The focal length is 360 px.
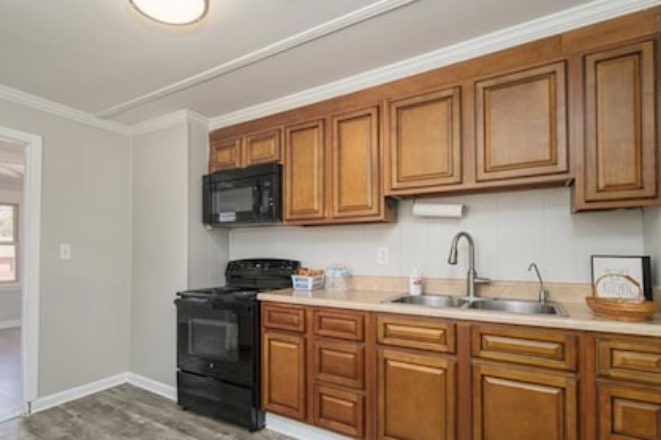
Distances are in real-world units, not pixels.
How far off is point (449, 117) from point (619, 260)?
1.12 m

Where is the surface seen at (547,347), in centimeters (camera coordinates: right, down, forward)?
(93, 58, 177)

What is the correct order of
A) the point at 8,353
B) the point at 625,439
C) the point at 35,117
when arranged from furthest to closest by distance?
the point at 8,353
the point at 35,117
the point at 625,439

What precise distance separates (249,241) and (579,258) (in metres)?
2.36

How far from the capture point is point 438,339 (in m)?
1.95

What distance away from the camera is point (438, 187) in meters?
2.30

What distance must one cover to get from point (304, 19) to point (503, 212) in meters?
1.61

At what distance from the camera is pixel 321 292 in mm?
2642

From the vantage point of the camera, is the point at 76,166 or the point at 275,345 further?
the point at 76,166

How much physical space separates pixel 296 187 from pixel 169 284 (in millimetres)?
1393

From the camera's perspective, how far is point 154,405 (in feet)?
8.62

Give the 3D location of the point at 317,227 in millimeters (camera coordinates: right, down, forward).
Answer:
(-152, 70, 2977)

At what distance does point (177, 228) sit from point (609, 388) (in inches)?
112

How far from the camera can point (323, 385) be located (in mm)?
2212

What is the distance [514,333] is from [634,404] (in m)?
0.47

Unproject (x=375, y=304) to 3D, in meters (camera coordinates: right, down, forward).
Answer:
(0.22, 0.49, 2.10)

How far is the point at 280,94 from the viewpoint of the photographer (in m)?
2.85

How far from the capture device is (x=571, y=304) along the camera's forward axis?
86.5 inches

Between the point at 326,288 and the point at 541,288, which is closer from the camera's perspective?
the point at 541,288

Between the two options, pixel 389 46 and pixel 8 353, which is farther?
pixel 8 353

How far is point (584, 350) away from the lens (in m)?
1.71

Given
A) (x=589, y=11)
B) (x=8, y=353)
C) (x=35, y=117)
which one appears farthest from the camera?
(x=8, y=353)

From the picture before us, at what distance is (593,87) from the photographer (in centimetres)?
201
